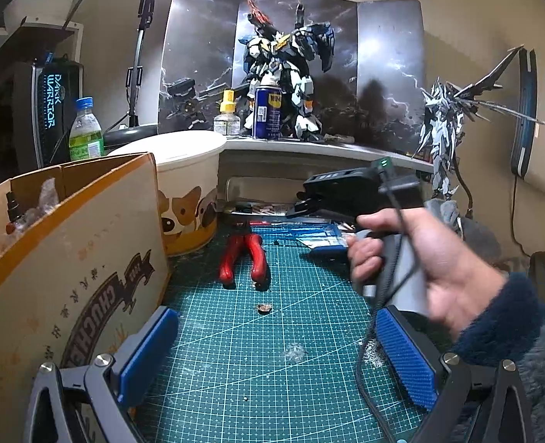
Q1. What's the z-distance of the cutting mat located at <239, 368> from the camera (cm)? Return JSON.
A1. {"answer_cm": 17.0}

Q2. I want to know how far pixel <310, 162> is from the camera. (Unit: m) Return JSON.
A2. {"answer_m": 0.485}

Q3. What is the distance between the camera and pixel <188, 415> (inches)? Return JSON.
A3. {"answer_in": 4.9}

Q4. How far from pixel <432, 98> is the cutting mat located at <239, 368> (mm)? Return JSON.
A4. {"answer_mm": 515}

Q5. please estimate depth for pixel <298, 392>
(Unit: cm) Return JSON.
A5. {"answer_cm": 15.0}

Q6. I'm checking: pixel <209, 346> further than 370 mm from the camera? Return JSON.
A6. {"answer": false}

